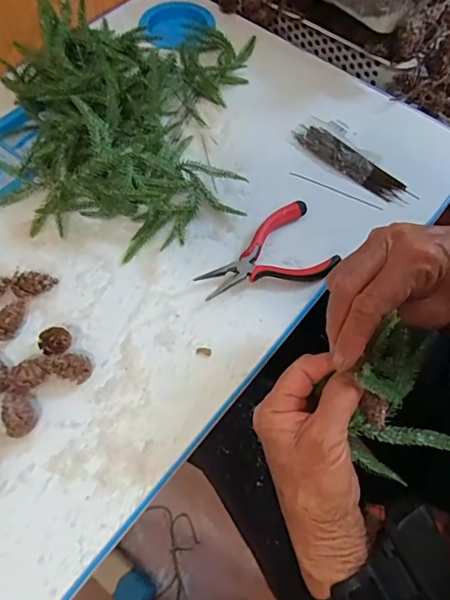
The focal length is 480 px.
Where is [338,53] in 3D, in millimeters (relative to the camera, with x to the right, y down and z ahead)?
(147, -316, 588)

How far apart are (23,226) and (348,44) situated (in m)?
0.431

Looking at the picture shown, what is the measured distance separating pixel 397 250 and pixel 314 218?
184 millimetres

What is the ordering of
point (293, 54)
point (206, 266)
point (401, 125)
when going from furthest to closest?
point (293, 54), point (401, 125), point (206, 266)

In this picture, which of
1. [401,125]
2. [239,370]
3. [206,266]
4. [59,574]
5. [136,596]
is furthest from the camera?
[136,596]

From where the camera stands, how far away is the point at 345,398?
30.8 cm

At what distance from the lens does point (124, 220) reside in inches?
18.20

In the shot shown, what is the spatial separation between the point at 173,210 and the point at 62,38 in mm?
190

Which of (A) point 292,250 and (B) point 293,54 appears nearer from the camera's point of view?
(A) point 292,250

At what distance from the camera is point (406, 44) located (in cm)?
50.2

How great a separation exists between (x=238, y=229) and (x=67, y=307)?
0.169 meters

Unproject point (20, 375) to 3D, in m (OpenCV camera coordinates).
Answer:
(-0.151, 0.055, 0.375)

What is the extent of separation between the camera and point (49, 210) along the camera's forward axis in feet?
1.490

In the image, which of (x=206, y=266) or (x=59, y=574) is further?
(x=206, y=266)

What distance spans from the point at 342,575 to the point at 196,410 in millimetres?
152

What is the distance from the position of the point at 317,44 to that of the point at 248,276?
1.225ft

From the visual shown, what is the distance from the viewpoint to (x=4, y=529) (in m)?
0.353

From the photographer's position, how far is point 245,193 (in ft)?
1.570

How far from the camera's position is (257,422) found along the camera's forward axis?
33.1 cm

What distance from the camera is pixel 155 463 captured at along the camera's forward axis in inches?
14.56

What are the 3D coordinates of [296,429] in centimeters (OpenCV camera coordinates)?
(4.9, 8.5, 32.1)

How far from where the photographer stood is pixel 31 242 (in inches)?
17.90

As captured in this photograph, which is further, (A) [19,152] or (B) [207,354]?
(A) [19,152]
